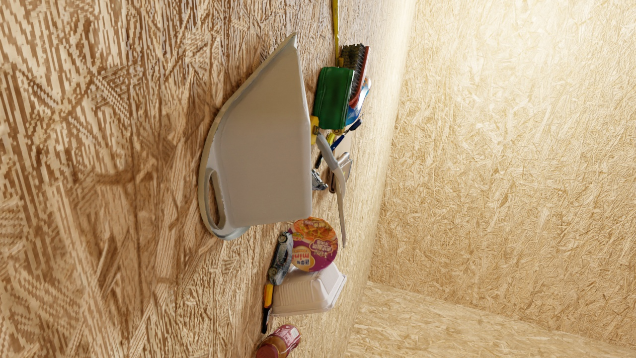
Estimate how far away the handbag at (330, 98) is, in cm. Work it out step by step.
Edges: (337, 66), (327, 129)
Actual size across the view ≈ 13.5 cm
Size in pixels = √((337 - 327)² + (129 - 66)²) = 64 px
Focal length ≈ 460 px
Depth = focal length · actual size / size in pixels = 460 · 13.5 / 64 = 97.0 cm
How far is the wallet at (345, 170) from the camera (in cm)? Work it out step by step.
Edges: (349, 153), (330, 192)
Actual size across the view ≈ 11.8 cm
Size in pixels = √((349 - 330)² + (192 - 153)²) = 43 px
Depth = focal length · actual size / size in pixels = 460 · 11.8 / 43 = 126.2 cm
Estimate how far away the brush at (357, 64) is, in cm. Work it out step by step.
Edges: (359, 43), (350, 107)
Actual size across the view ≈ 14.9 cm
Size in pixels = √((359 - 350)² + (107 - 43)²) = 65 px
Depth = focal length · actual size / size in pixels = 460 · 14.9 / 65 = 105.4 cm
